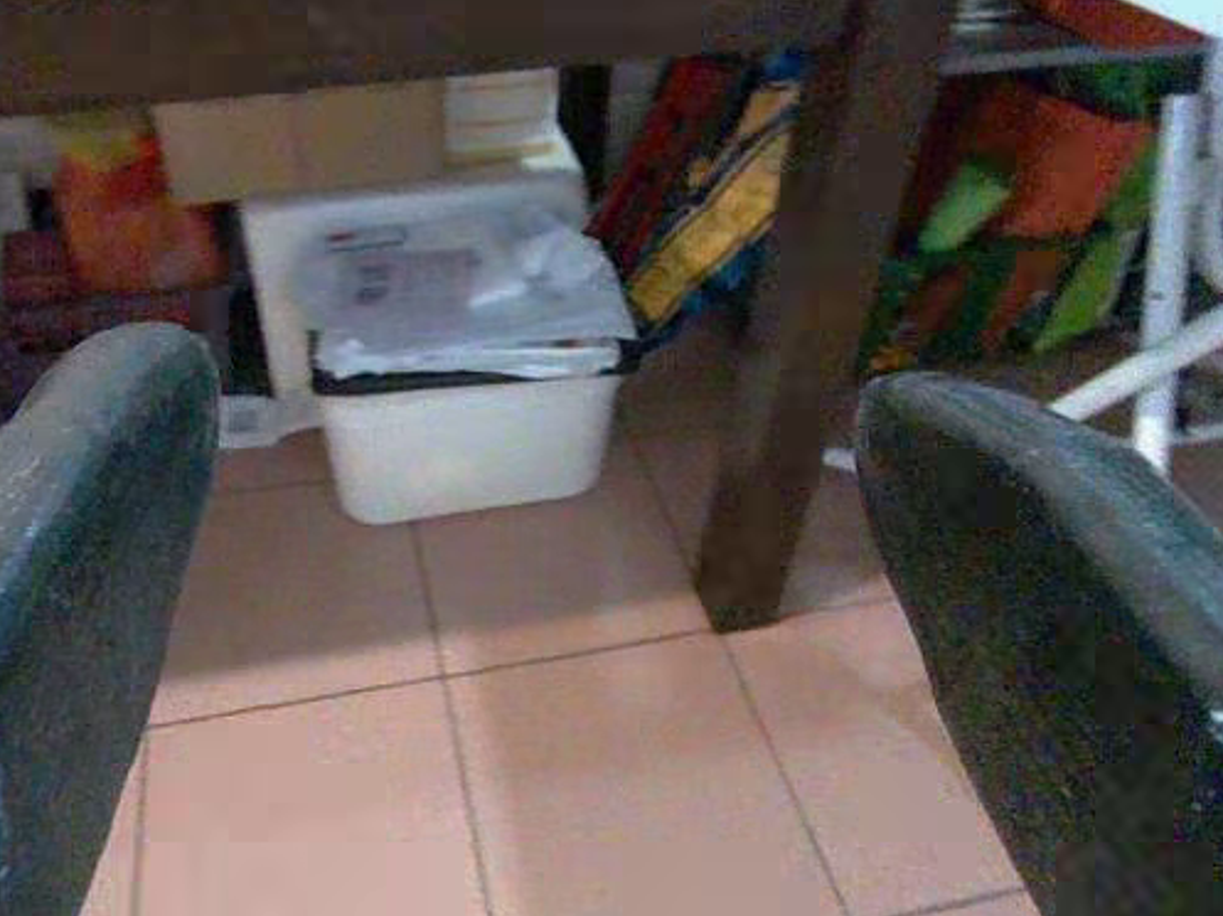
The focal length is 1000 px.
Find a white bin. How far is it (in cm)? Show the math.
Position in the image: (500, 441)
Edges: (330, 449), (604, 449)
Span in the image = 604 - 330 = 274 px
Physical span: about 28.9 cm
Distance = focal length * physical span / span in the image = 1000 * 28.9 / 274 = 105.5 cm
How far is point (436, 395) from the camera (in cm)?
96.1
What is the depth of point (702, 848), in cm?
82.8
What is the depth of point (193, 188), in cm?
104.5
